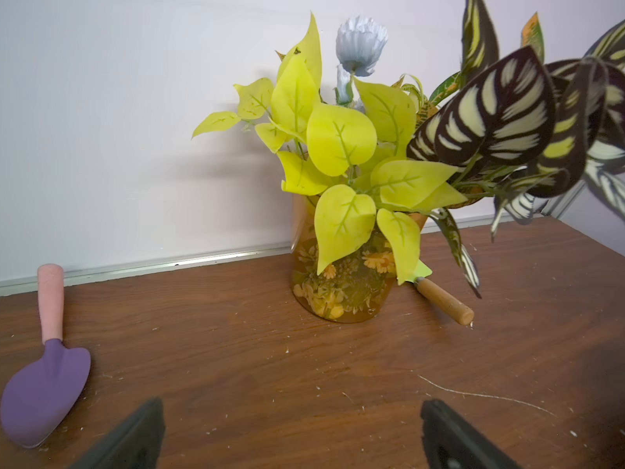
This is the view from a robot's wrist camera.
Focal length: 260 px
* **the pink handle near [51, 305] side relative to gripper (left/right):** left
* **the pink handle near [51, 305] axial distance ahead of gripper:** 7.8 in
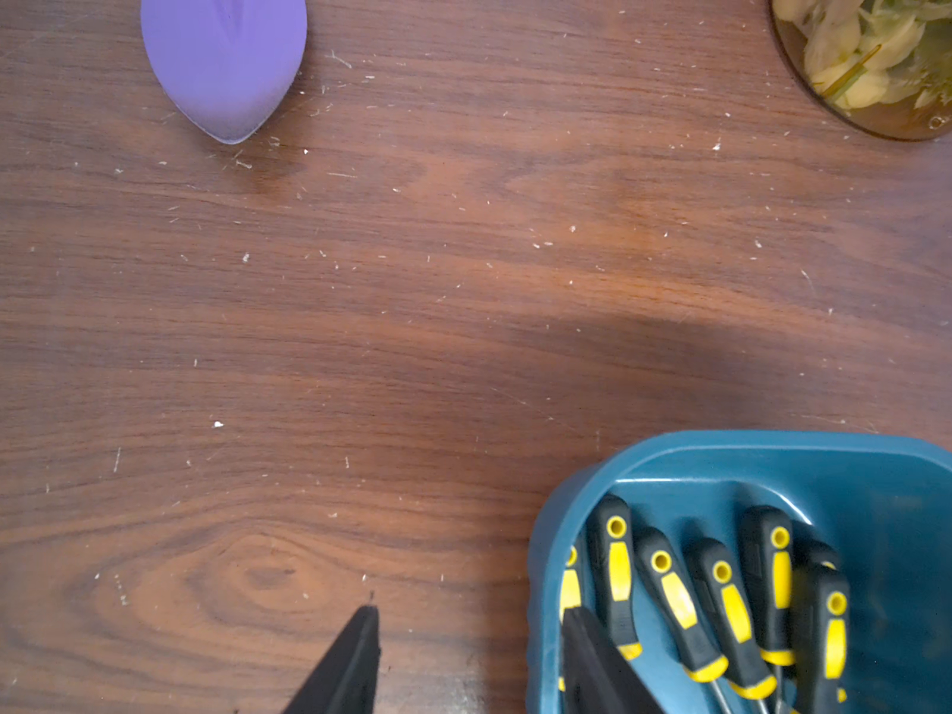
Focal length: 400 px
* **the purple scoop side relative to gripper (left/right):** left
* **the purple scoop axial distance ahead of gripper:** 6.3 in
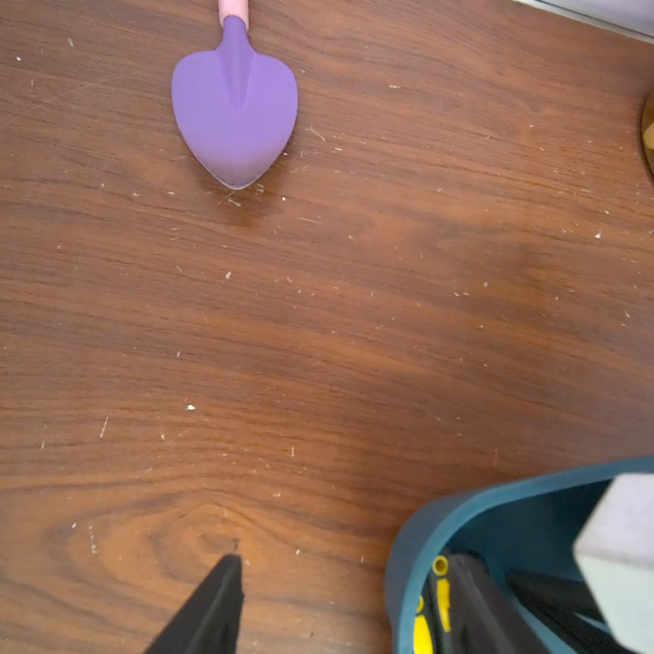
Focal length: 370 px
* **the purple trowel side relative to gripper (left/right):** left
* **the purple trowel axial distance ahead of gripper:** 7.5 in
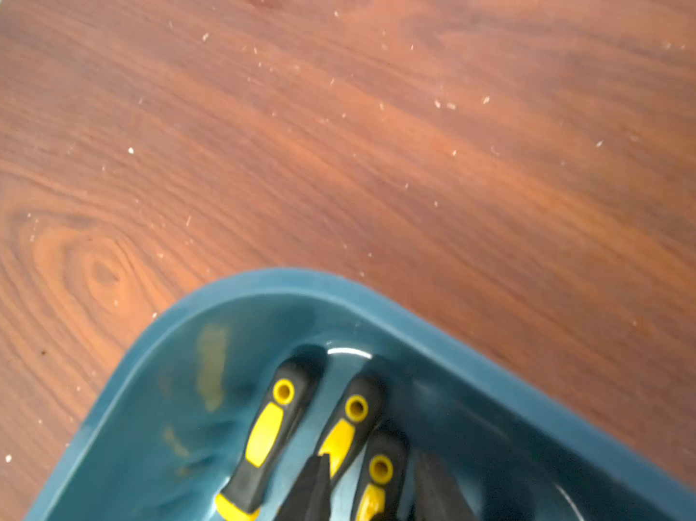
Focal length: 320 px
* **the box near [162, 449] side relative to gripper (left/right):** left
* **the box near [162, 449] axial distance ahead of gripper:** 0.5 in
